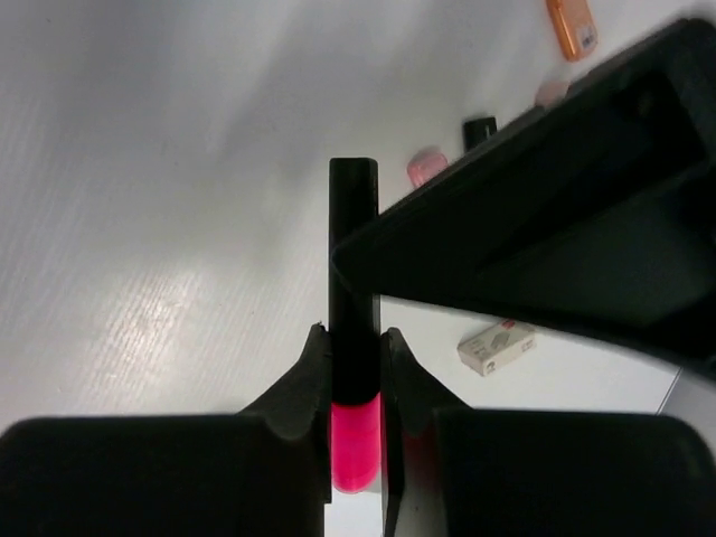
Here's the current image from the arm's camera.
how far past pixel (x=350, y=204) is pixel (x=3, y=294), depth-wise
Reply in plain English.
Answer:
The front-to-back separation from pixel (x=350, y=204) back to pixel (x=3, y=294) is 93 millimeters.
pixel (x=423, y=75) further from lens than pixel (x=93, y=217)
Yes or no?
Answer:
Yes
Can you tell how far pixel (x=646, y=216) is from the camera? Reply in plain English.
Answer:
The scene depth at pixel (x=646, y=216) is 92 millimeters.
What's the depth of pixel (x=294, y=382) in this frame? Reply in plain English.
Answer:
The distance from the camera to pixel (x=294, y=382) comes out to 96 millimeters.
